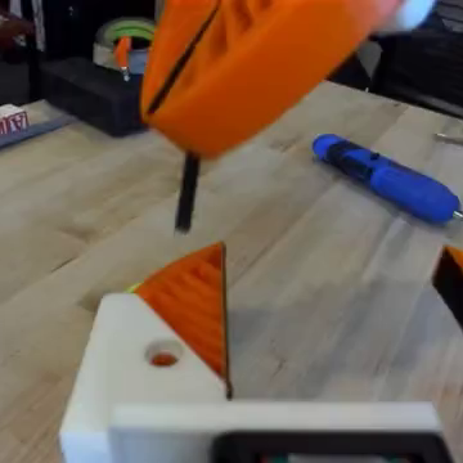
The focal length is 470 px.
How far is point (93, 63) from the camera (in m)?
0.69
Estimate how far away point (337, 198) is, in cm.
58.0
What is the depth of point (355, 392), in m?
0.35
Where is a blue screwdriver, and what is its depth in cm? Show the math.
Location: (401, 185)
Endpoints: (382, 196), (398, 164)
Span in pixels = √((398 − 382)² + (196 − 164)²) = 36 px
Real span ≈ 4.4 cm
Depth = focal length × real span ÷ span in pixels = 470 × 4.4 ÷ 36 = 57.4 cm
